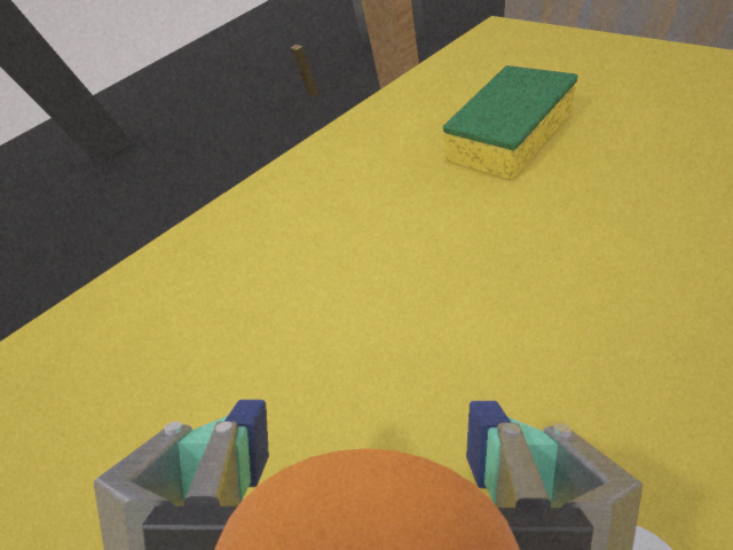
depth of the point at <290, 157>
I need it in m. 0.351 meters
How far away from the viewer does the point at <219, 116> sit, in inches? 96.0 inches
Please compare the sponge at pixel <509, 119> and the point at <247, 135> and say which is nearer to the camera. the sponge at pixel <509, 119>
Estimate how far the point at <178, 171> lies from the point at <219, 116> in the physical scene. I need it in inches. 22.3 inches
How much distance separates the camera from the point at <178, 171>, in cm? 213.3 centimeters
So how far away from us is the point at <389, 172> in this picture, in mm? 300 millimeters
